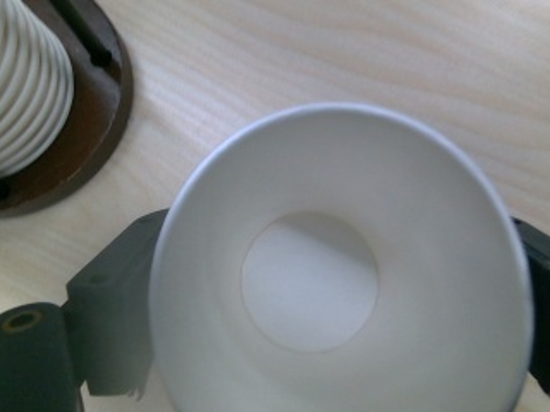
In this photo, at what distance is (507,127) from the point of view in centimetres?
15.5

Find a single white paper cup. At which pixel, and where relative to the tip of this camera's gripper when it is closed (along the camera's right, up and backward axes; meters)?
[337, 284], offset (0.010, -0.022, -0.024)

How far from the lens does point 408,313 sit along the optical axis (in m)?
0.104

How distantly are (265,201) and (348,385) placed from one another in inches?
2.27

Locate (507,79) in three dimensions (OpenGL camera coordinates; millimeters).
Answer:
(102, 55, -159)

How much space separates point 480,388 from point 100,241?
0.448 feet

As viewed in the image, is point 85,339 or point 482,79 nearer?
point 85,339

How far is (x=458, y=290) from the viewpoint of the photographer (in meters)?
0.086

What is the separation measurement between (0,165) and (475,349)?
0.157 m

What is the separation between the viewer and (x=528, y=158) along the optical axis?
0.153 metres

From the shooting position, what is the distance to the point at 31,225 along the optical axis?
0.152m

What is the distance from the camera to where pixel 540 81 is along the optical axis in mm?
158

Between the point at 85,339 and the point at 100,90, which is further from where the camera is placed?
the point at 100,90

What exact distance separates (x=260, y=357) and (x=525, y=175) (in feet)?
0.427

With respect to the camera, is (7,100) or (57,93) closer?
(7,100)

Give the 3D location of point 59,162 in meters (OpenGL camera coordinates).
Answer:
(-0.081, 0.017, -0.144)

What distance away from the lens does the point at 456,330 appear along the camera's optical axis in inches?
3.32

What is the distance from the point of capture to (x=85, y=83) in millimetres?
149
